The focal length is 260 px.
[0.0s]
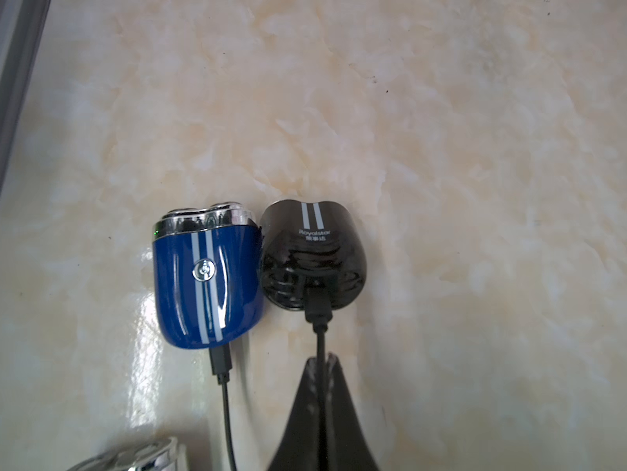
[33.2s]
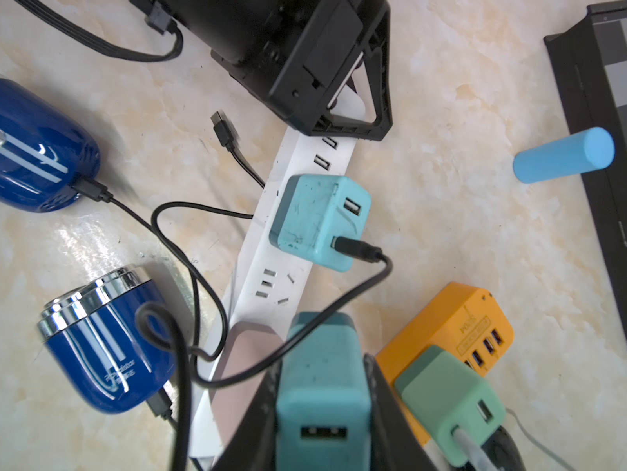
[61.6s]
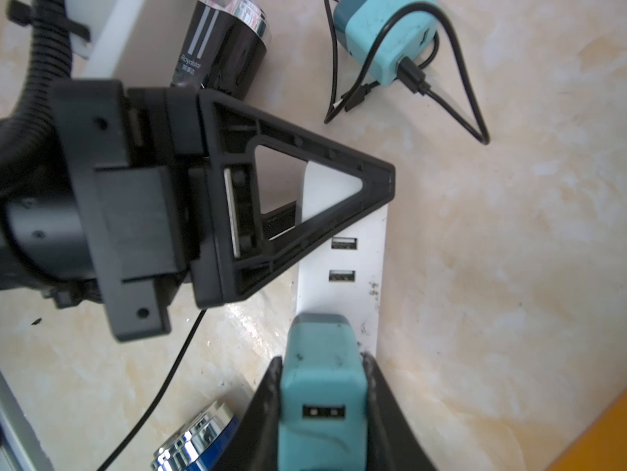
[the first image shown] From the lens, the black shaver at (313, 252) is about 116 mm away.
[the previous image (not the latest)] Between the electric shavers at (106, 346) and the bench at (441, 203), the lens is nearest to the electric shavers.
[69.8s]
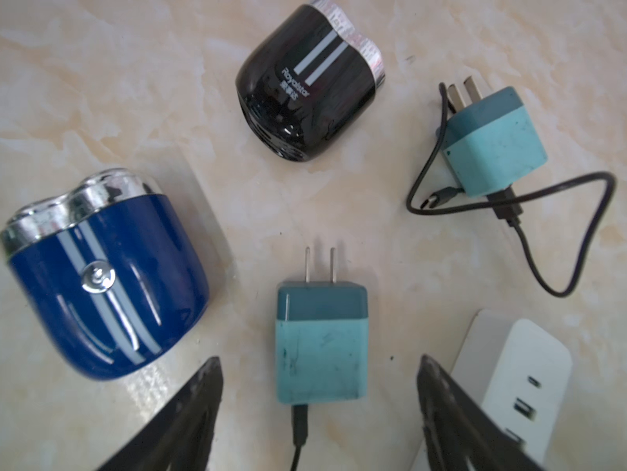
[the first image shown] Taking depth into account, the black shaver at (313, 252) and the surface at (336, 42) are 201 mm apart.
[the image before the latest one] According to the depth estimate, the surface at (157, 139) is 77 mm from the camera.
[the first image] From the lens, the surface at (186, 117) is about 191 mm away.
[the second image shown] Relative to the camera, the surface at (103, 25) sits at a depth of 178 mm.
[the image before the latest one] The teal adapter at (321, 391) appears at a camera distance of 77 mm.
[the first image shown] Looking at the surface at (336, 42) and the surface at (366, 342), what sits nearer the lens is the surface at (366, 342).
